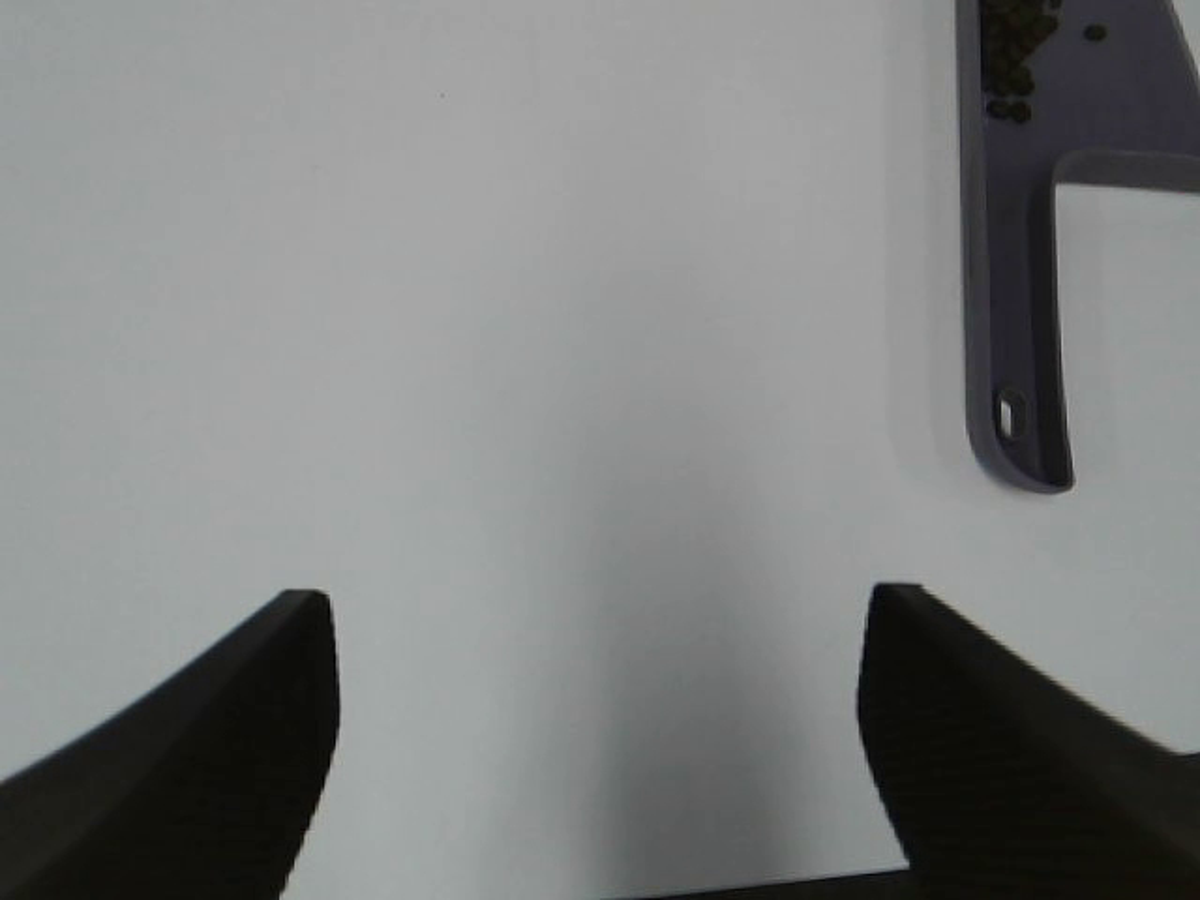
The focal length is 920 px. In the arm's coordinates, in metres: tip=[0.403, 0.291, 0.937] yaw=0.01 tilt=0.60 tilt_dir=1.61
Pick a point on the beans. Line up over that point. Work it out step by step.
Beans: at (1019, 40)
Going straight down, the gripper lands at: (593, 642)
Gap right in the picture ≈ 0.174 m
Gap up in the picture ≈ 0.247 m
Picture right, in the arm's axes = (cos(yaw), sin(yaw)) = (cos(0.01), sin(0.01)) = (1.000, 0.010)
Picture up, in the arm's axes = (-sin(yaw), cos(yaw)) = (-0.010, 1.000)
Move = gap right · picture right + gap up · picture up = 0.174 · (1.000, 0.010) + 0.247 · (-0.010, 1.000) = (0.172, 0.249) m
New position = tip + move = (0.403, 0.291) + (0.172, 0.249) = (0.575, 0.540) m
Distance to move = √(0.172² + 0.249²) = 0.303 m
Lined up to begin with (within 0.02 m)? 0.303 ≥ 0.02, so no
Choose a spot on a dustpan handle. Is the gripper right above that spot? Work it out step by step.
Dustpan handle: at (1013, 284)
Going straight down, the gripper lands at: (593, 642)
Gap right in the picture ≈ 0.161 m
Gap up in the picture ≈ 0.137 m
Picture right, in the arm's axes = (cos(yaw), sin(yaw)) = (cos(0.01), sin(0.01)) = (1.000, 0.010)
Picture up, in the arm's axes = (-sin(yaw), cos(yaw)) = (-0.010, 1.000)
Move = gap right · picture right + gap up · picture up = 0.161 · (1.000, 0.010) + 0.137 · (-0.010, 1.000) = (0.160, 0.139) m
New position = tip + move = (0.403, 0.291) + (0.160, 0.139) = (0.563, 0.430) m
Distance to move = √(0.160² + 0.139²) = 0.212 m
Lined up (within 0.02 m)? 0.212 ≥ 0.02, so no
